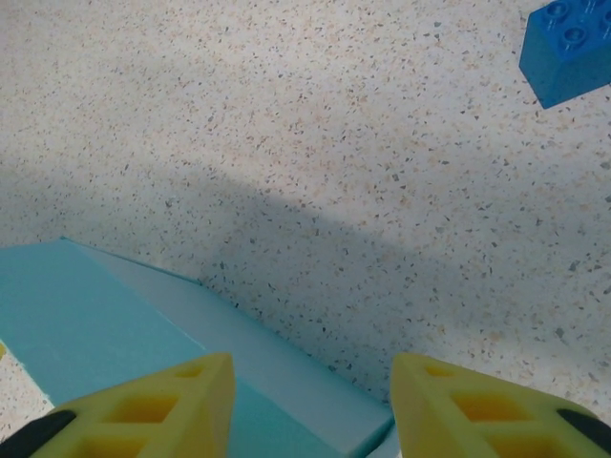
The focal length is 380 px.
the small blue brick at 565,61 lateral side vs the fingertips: Right.
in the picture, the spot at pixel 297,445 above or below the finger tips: Below.
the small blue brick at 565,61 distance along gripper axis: 0.113 metres.
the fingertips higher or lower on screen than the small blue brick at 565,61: Lower.
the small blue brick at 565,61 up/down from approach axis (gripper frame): Up by 0.068 metres.
